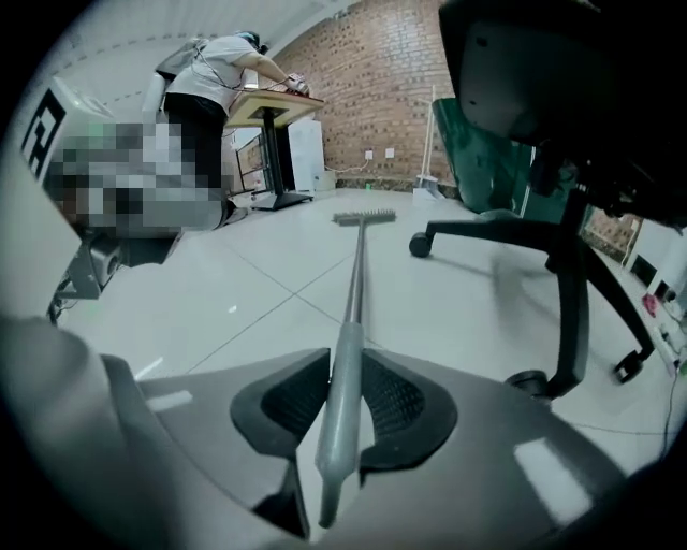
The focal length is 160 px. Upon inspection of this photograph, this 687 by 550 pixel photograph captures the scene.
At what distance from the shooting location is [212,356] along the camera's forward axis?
19.3 centimetres

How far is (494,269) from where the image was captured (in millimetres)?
350

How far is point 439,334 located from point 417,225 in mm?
523

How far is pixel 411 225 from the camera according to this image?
635 millimetres

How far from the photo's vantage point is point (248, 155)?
84.62 inches

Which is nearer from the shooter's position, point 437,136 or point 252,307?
point 252,307

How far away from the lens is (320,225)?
680mm

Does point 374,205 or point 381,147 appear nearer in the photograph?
point 374,205

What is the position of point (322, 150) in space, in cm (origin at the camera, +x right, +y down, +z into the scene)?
(-29.9, -143.1, 165.4)

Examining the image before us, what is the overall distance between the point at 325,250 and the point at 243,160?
3.256 metres

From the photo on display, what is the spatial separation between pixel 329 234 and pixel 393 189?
1.299m

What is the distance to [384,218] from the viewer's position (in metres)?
0.667

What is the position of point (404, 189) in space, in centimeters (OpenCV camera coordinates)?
(56.1, -81.3, 146.4)

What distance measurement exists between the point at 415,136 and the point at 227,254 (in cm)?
167.8

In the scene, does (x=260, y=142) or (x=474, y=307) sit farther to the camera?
(x=260, y=142)

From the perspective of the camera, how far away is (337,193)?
4.867 ft

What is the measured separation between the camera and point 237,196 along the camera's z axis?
2533 millimetres
